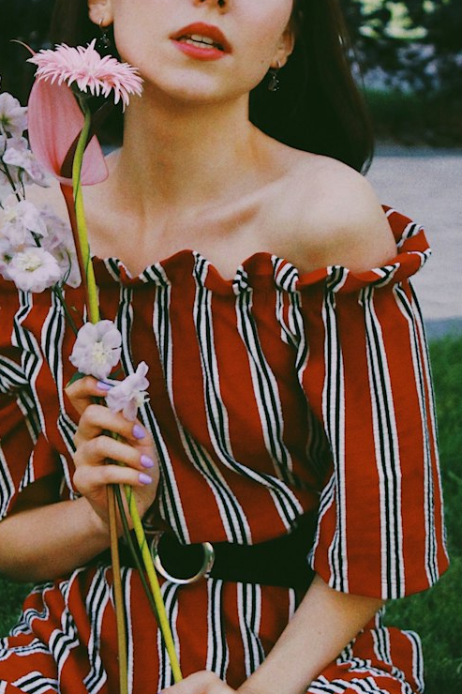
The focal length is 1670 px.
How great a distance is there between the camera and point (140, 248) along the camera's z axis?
2342 millimetres

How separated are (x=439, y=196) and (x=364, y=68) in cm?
278

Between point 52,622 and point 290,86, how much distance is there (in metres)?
0.87

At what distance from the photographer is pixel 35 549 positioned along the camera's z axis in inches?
93.4

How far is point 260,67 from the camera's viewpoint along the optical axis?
2.25 metres

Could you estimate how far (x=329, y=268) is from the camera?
212 centimetres

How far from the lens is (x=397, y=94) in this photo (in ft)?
39.5

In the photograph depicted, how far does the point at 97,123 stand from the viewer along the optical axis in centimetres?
212

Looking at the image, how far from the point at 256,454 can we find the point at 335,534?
6.4 inches

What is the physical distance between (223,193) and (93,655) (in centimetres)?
66

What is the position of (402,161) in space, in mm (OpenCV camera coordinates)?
(1078, -1164, 10472)

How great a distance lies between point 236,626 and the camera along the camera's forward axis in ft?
7.35

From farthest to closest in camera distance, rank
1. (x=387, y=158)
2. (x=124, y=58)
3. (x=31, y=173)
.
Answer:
1. (x=387, y=158)
2. (x=124, y=58)
3. (x=31, y=173)

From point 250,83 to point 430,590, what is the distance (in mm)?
1444

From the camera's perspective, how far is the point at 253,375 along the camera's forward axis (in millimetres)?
2188

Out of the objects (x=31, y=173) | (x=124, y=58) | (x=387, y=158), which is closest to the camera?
(x=31, y=173)

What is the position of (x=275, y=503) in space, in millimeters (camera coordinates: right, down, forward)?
(60, 209, 2250)

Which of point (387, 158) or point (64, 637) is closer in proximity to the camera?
point (64, 637)

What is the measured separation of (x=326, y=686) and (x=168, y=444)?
381 mm

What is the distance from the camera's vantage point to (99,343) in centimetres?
178

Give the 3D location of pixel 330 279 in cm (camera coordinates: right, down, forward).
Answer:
(13, -9, 212)

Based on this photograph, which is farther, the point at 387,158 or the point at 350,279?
the point at 387,158
